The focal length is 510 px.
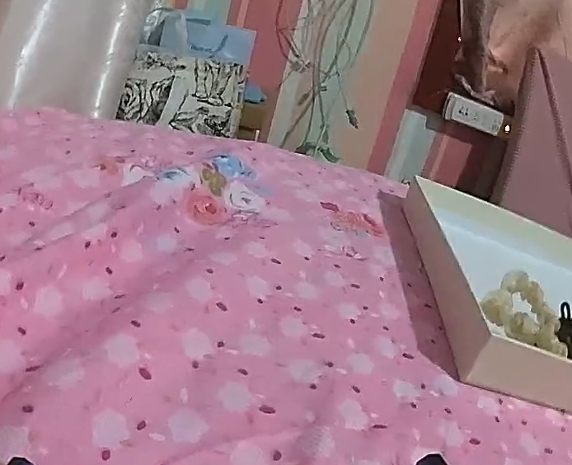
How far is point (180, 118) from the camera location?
0.70 metres

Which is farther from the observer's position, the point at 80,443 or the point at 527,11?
the point at 527,11

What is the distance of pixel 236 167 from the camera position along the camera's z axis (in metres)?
0.38

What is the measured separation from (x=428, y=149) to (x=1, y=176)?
3.358 feet

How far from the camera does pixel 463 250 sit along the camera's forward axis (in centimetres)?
41.0

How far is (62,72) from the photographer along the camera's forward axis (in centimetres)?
48.3

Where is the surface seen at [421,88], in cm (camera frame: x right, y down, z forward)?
(30.8, -33.1, 110.0)

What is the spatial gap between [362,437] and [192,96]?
597 mm

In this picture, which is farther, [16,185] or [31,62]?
[31,62]

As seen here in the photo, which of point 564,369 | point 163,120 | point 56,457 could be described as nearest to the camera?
point 56,457

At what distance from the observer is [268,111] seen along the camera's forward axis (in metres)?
1.10

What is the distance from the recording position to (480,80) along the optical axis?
3.547 ft

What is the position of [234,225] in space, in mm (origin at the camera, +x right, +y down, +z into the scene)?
(-32, -5, 324)

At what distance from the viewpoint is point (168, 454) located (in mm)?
155

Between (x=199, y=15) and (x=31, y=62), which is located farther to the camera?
(x=199, y=15)

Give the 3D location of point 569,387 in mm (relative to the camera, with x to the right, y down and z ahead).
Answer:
(160, 76, 243)

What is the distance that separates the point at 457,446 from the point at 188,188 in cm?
21.7

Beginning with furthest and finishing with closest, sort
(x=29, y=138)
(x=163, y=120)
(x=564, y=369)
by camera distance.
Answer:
(x=163, y=120)
(x=29, y=138)
(x=564, y=369)

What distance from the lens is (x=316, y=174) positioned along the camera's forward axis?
46.4 cm

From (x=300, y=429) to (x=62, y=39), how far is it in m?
0.46

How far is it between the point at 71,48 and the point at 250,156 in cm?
23.8

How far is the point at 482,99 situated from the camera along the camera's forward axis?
110.4cm

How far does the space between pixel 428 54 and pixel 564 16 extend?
1.215 ft
